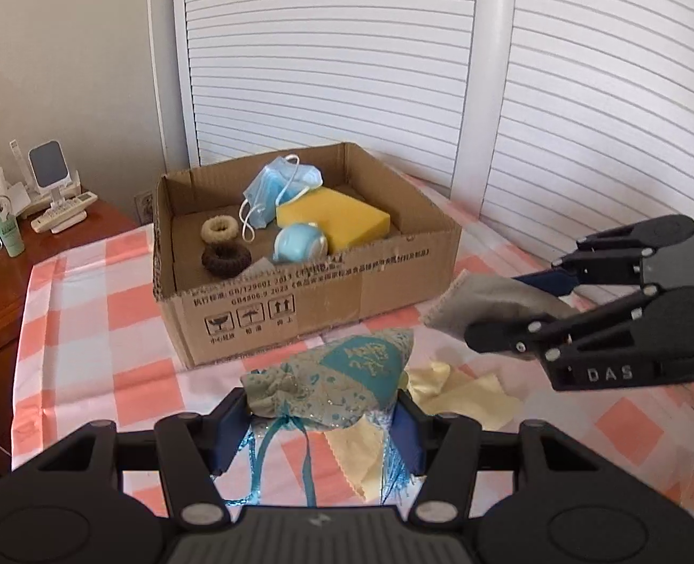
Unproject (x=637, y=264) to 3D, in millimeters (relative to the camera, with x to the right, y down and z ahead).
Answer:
(161, -12, 177)

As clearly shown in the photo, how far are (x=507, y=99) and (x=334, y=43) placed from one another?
1.039 ft

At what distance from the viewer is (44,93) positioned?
2.042ft

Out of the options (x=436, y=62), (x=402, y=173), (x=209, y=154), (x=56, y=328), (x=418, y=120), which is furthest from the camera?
(x=209, y=154)

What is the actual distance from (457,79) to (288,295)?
1.380 ft

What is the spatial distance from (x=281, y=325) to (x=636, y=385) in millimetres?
251

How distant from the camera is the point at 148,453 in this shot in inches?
3.34

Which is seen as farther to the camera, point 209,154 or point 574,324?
point 209,154

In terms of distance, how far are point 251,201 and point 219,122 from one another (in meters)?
0.58

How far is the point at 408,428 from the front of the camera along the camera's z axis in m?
0.11

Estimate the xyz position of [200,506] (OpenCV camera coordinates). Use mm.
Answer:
(-25, 39, 59)

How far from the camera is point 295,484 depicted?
23.3 cm

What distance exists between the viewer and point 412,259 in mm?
328

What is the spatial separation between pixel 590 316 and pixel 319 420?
129 millimetres

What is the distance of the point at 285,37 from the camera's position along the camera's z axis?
0.64 m

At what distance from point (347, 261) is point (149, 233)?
0.29 meters

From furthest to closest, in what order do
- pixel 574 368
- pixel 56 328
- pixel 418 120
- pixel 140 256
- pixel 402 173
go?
pixel 402 173 → pixel 418 120 → pixel 140 256 → pixel 56 328 → pixel 574 368

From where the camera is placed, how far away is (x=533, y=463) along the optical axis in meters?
0.07

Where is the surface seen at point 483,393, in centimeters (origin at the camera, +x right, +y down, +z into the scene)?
(10.7, 8.5, 28.9)

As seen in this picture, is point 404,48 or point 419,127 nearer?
point 404,48

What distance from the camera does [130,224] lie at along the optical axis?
59.0 cm

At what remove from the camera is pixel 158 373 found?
0.966ft

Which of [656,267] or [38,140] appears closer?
[656,267]
